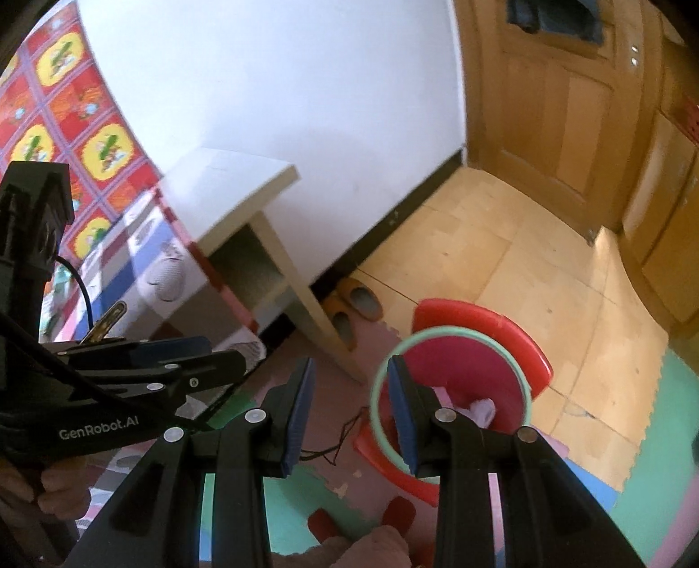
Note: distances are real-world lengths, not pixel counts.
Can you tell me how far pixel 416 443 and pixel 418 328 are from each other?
41.4 centimetres

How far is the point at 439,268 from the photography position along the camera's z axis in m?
1.040

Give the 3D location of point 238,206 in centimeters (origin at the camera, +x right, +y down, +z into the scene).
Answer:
(-11.9, -8.3, 27.2)

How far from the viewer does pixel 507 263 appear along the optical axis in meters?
0.969

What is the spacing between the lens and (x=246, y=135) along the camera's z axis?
572 mm

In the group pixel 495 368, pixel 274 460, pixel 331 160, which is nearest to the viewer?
pixel 274 460

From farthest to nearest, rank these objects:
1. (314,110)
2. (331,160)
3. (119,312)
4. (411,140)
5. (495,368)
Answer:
(411,140) > (331,160) > (314,110) > (495,368) > (119,312)

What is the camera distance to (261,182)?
0.285 metres

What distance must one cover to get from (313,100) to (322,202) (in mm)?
329

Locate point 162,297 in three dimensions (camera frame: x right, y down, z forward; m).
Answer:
(-0.192, 0.013, 0.237)

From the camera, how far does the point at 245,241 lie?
1.524 ft

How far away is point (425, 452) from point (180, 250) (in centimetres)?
29.0

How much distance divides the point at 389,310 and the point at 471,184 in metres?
0.852

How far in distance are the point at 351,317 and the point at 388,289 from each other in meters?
0.181

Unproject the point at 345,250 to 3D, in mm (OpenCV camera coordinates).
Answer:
(-14, -126, 1053)

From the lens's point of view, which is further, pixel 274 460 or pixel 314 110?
pixel 314 110

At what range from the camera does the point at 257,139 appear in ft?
1.964

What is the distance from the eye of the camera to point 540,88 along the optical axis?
2.278ft

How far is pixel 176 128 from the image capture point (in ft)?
1.442

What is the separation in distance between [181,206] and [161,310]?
16.8 cm

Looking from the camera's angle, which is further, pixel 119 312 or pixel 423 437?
pixel 119 312

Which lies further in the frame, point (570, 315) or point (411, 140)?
point (411, 140)

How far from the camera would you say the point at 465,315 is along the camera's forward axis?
15.98 inches
